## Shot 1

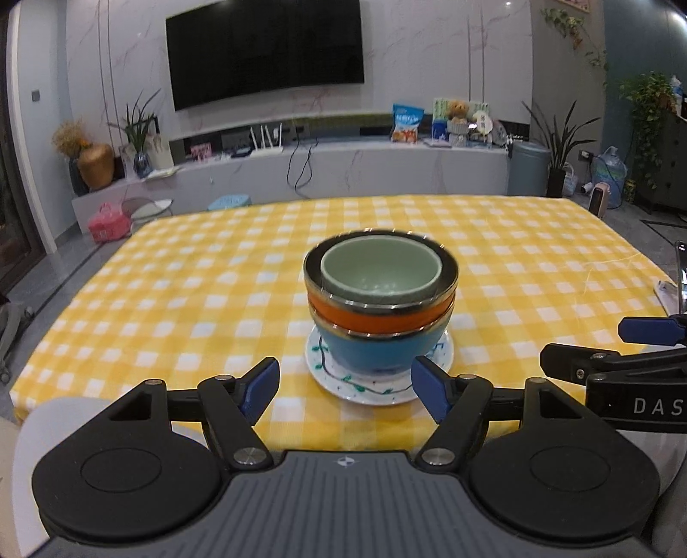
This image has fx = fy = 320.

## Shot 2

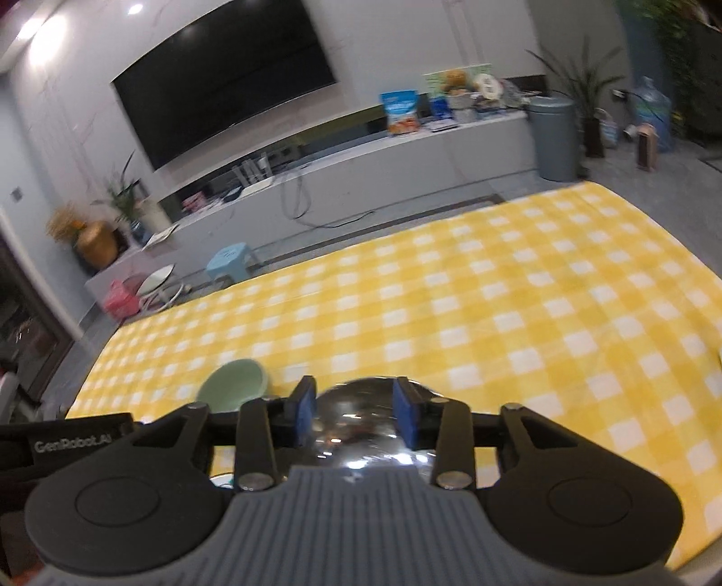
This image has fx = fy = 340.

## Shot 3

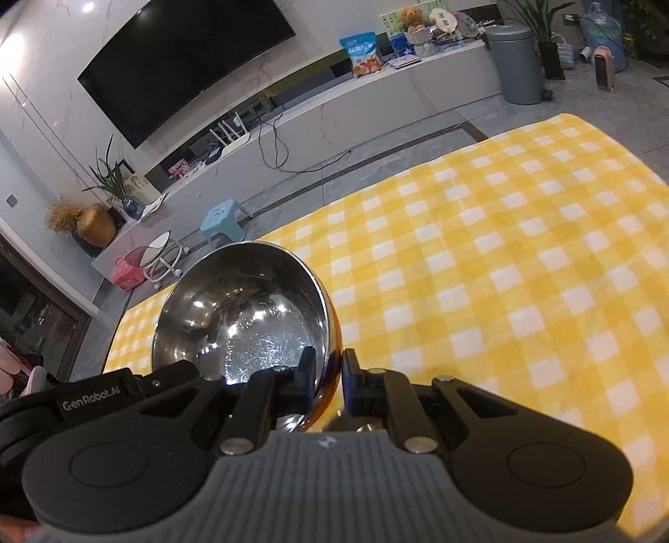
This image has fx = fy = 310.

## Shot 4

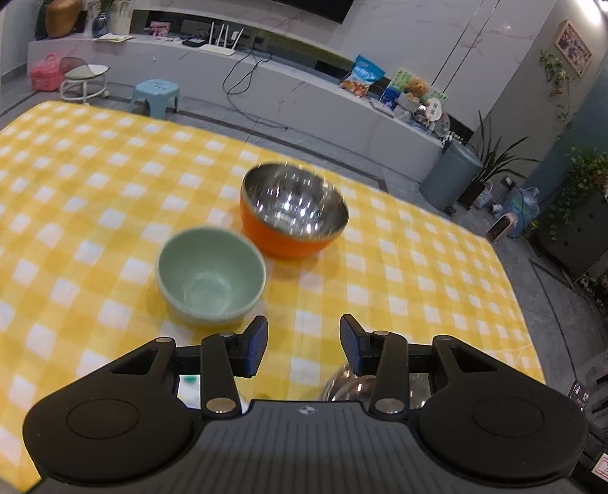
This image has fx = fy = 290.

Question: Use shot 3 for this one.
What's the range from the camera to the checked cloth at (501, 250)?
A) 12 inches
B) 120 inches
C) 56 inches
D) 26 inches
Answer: A)

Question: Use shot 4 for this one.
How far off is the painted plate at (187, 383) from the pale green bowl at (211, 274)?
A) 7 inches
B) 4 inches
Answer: B)

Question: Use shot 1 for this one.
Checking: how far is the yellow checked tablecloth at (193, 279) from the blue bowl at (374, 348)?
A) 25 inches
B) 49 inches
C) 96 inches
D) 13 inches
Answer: D)

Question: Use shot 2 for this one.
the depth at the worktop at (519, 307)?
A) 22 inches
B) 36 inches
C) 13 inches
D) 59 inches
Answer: C)

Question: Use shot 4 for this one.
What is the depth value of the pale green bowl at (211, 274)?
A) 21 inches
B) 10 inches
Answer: B)

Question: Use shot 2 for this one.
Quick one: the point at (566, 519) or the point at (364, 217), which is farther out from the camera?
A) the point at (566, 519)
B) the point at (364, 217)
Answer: B)

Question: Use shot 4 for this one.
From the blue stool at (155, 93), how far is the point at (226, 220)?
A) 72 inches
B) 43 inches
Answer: B)

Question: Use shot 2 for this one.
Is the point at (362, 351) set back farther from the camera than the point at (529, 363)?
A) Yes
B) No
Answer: A)

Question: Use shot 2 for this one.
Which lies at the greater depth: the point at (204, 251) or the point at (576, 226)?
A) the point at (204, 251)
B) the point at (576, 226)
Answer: A)

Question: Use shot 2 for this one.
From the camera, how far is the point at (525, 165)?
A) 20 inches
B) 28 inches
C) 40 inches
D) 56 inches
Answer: D)

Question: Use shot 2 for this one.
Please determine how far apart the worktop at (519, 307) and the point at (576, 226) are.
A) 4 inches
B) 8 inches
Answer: B)

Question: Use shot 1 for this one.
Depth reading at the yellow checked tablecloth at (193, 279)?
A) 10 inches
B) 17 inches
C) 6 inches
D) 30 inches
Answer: B)

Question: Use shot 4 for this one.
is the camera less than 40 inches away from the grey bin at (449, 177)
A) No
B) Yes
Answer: A)

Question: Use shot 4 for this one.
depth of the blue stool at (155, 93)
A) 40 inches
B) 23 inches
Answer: A)

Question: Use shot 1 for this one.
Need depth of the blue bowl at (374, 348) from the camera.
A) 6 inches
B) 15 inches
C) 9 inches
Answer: C)

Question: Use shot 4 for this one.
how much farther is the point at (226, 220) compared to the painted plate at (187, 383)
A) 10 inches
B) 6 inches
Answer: B)

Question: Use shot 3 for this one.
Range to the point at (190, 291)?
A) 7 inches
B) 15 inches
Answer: A)

